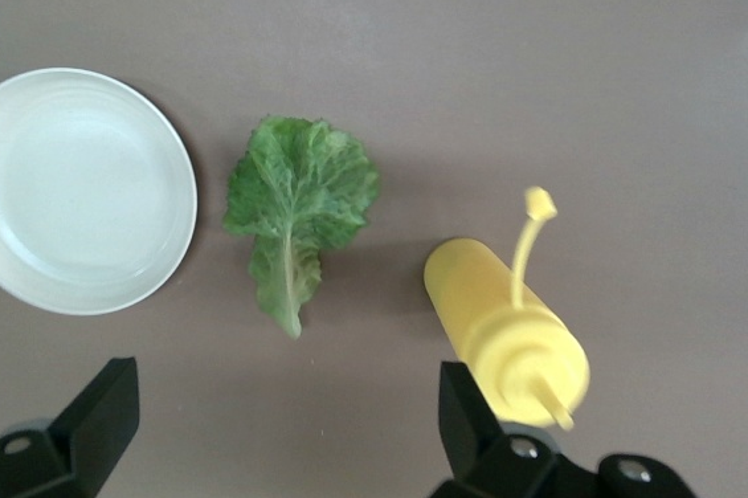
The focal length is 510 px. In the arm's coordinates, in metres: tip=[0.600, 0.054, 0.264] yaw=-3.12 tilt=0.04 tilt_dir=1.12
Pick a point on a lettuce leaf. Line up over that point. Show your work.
Lettuce leaf: pixel (302, 188)
Where the gripper would land: (316, 217)
Gap right in the image ≈ -0.011 m
Gap up in the image ≈ 0.022 m
Image right, in the arm's axes = (cos(yaw), sin(yaw)) = (cos(-3.12), sin(-3.12)) = (-1.000, -0.022)
Image up, in the arm's axes = (-sin(yaw), cos(yaw)) = (0.022, -1.000)
Move = gap right * image right + gap up * image up = -0.011 * (-1.000, -0.022) + 0.022 * (0.022, -1.000) = (0.011, -0.022) m
New position = tip + move = (0.600, 0.054) + (0.011, -0.022) = (0.611, 0.032) m
Distance to move = sqrt(0.011^2 + (-0.022)^2) = 0.025 m
Lined up before moving (within 0.02 m)? 0.025 >= 0.02, so no
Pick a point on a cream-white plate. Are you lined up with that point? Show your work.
Cream-white plate: pixel (69, 178)
Where the gripper would land: (316, 217)
Gap right in the image ≈ -0.202 m
Gap up in the image ≈ 0.030 m
Image right, in the arm's axes = (cos(yaw), sin(yaw)) = (cos(-3.12), sin(-3.12)) = (-1.000, -0.022)
Image up, in the arm's axes = (-sin(yaw), cos(yaw)) = (0.022, -1.000)
Move = gap right * image right + gap up * image up = -0.202 * (-1.000, -0.022) + 0.030 * (0.022, -1.000) = (0.203, -0.026) m
New position = tip + move = (0.600, 0.054) + (0.203, -0.026) = (0.803, 0.028) m
Distance to move = sqrt(0.203^2 + (-0.026)^2) = 0.205 m
Lined up (within 0.02 m)? 0.205 >= 0.02, so no
